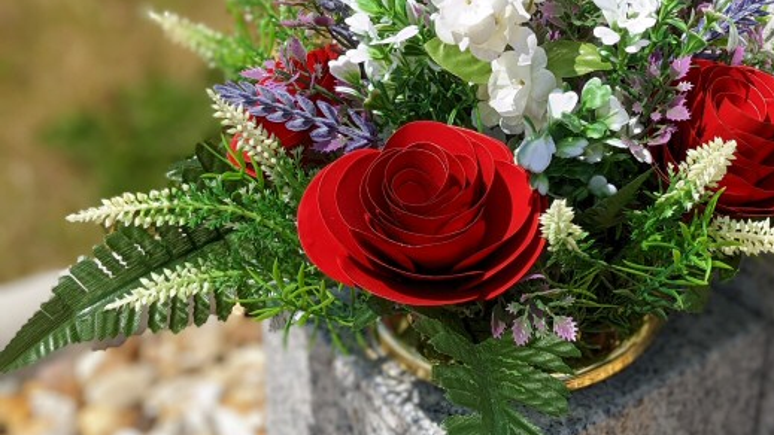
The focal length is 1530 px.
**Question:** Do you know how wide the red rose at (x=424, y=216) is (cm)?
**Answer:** It measures about 8.5cm.

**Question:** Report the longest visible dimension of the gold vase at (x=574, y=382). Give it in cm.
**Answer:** It's about 11.4cm long.

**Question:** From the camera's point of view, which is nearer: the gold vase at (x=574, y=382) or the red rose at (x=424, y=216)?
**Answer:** Looks like the red rose.

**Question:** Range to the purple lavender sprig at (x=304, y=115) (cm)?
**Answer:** Depth: 56.4cm.

